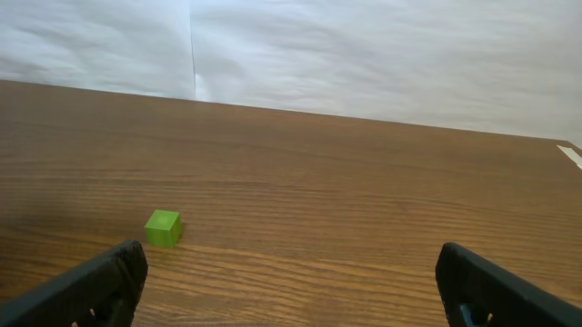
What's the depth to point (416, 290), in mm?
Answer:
287 millimetres
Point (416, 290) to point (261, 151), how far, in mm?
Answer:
295 millimetres
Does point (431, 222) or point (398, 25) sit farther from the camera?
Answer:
point (398, 25)
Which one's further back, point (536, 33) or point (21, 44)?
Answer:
point (21, 44)
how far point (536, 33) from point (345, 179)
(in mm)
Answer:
433 millimetres
